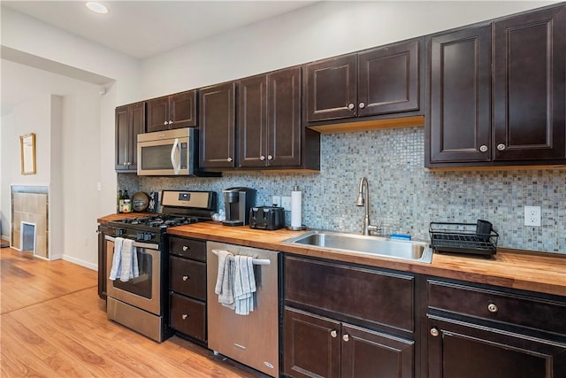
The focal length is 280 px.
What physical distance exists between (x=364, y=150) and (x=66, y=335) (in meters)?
3.02

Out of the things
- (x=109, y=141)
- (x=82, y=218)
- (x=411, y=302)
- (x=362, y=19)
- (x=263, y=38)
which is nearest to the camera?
(x=411, y=302)

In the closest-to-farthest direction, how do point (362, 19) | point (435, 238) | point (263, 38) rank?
point (435, 238), point (362, 19), point (263, 38)

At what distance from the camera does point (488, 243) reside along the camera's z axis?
5.09 feet

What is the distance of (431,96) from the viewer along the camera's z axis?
1.65 m

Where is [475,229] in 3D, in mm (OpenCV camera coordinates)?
(1263, 267, 1840)

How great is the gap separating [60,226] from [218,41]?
4281 mm

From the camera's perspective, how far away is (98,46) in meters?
3.20

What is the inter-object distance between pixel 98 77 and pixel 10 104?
372cm

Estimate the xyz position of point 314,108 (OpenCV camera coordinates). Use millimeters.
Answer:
(230, -589, 2051)

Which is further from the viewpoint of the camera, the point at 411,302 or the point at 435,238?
the point at 435,238

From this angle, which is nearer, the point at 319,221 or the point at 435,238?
the point at 435,238

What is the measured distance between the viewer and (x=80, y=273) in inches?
164

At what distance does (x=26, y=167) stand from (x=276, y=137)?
18.8 feet

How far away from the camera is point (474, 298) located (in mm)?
1295

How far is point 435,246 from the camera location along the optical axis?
161 centimetres

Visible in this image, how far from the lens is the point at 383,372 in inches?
59.4

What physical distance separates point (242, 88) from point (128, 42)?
1757 millimetres

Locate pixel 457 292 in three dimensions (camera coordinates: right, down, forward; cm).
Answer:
(83, 49, 133)

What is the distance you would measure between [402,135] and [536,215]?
3.02 ft

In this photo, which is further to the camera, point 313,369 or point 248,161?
point 248,161

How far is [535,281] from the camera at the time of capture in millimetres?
1171

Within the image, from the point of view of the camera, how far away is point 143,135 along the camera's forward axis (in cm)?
305
